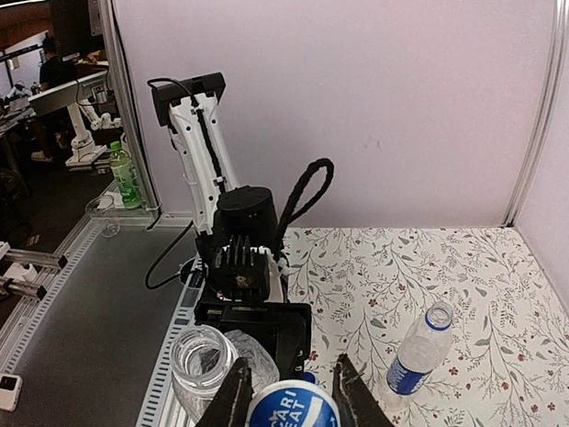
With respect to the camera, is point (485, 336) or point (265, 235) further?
point (485, 336)

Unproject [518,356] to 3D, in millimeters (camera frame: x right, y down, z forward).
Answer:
(433, 269, 426)

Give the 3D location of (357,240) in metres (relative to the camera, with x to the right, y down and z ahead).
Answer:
(0.173, 0.063, 0.728)

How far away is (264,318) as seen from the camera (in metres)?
0.24

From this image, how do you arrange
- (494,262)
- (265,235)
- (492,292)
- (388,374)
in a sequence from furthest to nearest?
(494,262) > (492,292) > (388,374) > (265,235)

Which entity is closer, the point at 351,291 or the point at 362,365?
the point at 362,365

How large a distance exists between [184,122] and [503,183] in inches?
31.58

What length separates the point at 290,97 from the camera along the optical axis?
0.64m

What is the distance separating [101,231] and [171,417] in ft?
1.93

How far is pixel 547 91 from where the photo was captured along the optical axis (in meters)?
0.53

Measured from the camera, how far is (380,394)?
41.9 cm

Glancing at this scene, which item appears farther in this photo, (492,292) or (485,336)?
(492,292)

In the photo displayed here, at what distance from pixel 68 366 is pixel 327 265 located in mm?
583

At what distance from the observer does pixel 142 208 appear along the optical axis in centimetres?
86.8

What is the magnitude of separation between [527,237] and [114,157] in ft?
3.90

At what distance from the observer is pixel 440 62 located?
0.56 m

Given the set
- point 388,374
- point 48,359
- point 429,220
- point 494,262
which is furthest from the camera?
point 429,220

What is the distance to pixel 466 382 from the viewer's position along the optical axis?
1.353ft

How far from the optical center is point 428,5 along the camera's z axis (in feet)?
1.61

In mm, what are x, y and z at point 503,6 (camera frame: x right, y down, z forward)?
(472, -444, 454)

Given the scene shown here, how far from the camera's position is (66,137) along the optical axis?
2989mm

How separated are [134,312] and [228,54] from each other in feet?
1.88

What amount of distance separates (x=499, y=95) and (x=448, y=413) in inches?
26.48
